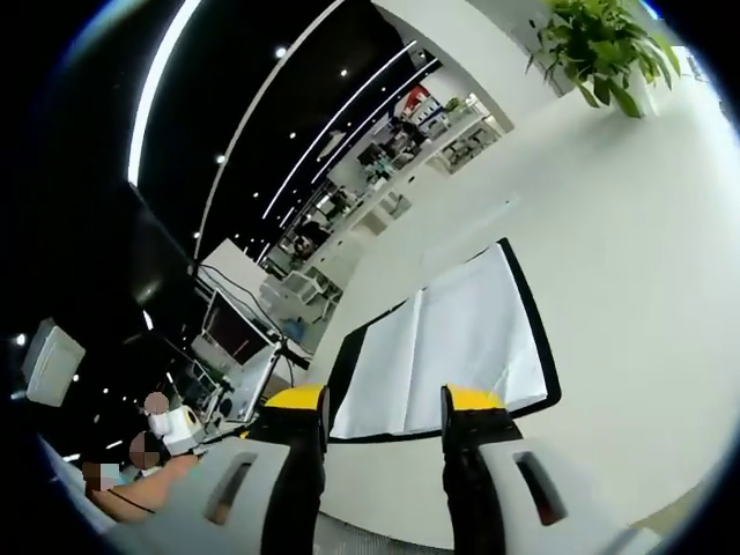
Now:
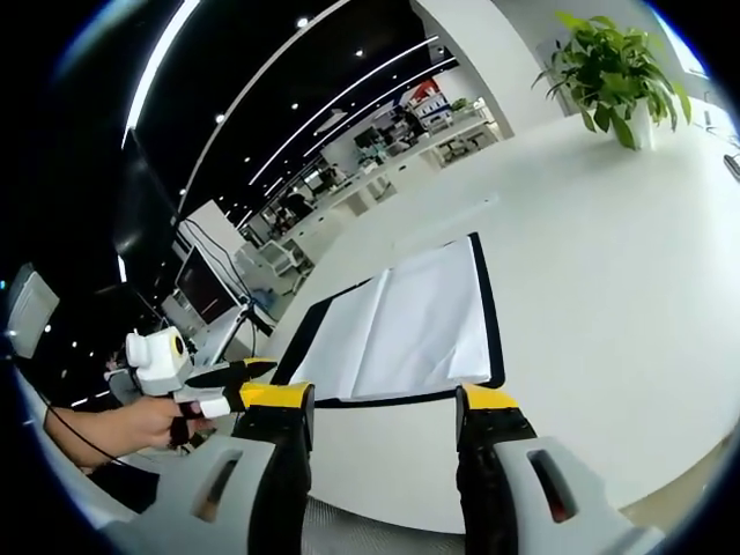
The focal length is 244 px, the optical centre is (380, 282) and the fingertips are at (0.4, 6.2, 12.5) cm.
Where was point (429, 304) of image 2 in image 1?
[472, 323]
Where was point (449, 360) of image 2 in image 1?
[503, 382]
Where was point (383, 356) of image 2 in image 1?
[432, 385]
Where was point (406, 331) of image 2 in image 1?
[452, 355]
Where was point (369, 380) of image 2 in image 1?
[421, 412]
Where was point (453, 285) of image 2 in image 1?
[493, 298]
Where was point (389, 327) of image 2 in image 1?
[433, 353]
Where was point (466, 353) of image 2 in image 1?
[520, 372]
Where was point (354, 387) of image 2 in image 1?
[405, 421]
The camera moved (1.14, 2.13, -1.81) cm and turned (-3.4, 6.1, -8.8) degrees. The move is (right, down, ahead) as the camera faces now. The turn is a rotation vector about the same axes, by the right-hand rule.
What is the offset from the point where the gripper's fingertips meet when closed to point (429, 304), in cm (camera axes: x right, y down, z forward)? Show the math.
Match in image 1: (472, 323)
Lens distortion: too large to triangulate
Depth by eye ≈ 35.7 cm
Right of the camera ≈ 7.3 cm
Down from the camera ≈ 3.3 cm
From the fingertips = (right, down, depth) - fingertips = (7.3, 3.3, 35.7) - (0.4, 6.2, 12.5) = (6.9, -2.9, 23.2) cm
Between the fingers? no
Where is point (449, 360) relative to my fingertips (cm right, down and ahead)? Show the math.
Match in image 1: (503, 382)
Lens distortion: too large to triangulate
Depth by eye ≈ 25.6 cm
Right of the camera ≈ 7.7 cm
Down from the camera ≈ 8.7 cm
From the fingertips = (right, down, depth) - fingertips = (7.7, 8.7, 25.6) - (0.4, 6.2, 12.5) = (7.3, 2.5, 13.1) cm
Between the fingers? no
